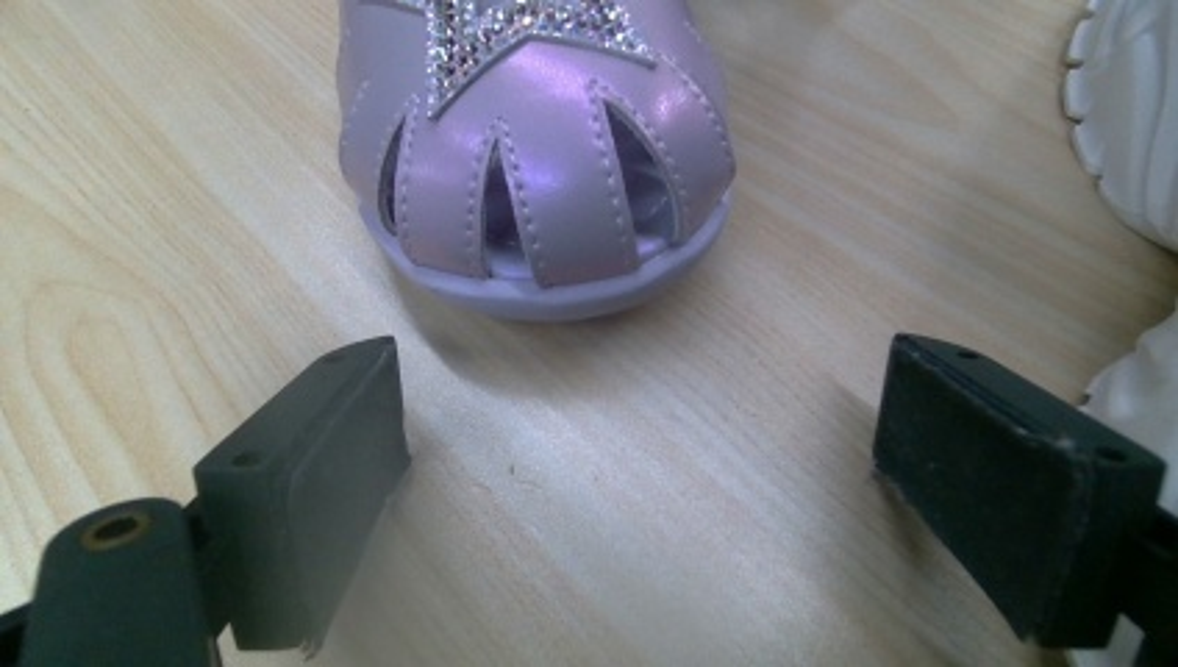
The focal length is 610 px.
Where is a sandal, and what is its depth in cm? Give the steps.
Pixel: (537, 159)
Edges: (343, 159), (732, 159)
Apparent size = 732 - 343 = 389 px
Real size: about 6.0 cm
Distance from the camera = focal length * real size / apparent size = 610 * 6.0 / 389 = 9.4 cm
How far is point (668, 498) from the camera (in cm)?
10.0
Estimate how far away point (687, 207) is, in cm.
9.3
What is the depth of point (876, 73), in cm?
14.8
